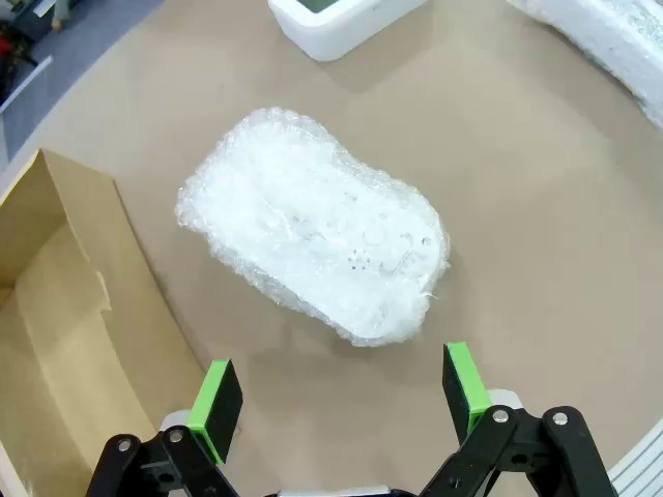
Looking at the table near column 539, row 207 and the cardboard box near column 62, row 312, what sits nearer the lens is the table.
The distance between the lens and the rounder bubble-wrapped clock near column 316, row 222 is 192 millimetres.
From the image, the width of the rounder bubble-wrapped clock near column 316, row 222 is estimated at 89 millimetres.
